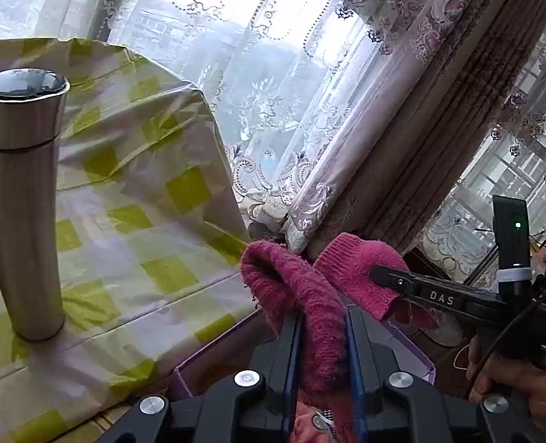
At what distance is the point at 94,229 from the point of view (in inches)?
14.40

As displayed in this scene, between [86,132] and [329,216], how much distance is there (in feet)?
3.494

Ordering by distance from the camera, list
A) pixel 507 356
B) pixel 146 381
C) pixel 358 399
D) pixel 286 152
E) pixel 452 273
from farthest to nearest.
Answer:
1. pixel 452 273
2. pixel 286 152
3. pixel 146 381
4. pixel 507 356
5. pixel 358 399

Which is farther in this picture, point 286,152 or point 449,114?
point 449,114

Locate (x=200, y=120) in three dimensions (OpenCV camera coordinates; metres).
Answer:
(-0.113, -0.152, 0.454)

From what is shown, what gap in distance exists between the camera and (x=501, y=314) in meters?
0.170

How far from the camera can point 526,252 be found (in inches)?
6.94

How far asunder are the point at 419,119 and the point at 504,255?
142.1 cm

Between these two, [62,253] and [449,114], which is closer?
[62,253]

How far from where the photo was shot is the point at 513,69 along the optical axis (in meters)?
1.149

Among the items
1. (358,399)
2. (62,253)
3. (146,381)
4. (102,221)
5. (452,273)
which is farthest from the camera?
(452,273)

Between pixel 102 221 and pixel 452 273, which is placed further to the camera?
pixel 452 273

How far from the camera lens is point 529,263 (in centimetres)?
17.4

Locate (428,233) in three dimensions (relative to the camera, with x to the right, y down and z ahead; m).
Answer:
(1.031, 0.075, 1.928)

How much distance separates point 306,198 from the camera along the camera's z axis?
4.533 ft

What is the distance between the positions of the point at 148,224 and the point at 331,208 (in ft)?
3.274

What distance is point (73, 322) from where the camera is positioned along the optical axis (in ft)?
0.847

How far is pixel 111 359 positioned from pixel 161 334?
62 millimetres

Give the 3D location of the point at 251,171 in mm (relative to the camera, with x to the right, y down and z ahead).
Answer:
(-76, -171, 1072)

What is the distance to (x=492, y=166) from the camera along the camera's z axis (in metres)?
1.566

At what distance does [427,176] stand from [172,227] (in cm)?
153.9

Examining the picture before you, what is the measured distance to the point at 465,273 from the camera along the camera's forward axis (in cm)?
180.3

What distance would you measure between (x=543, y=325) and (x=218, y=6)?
0.897m
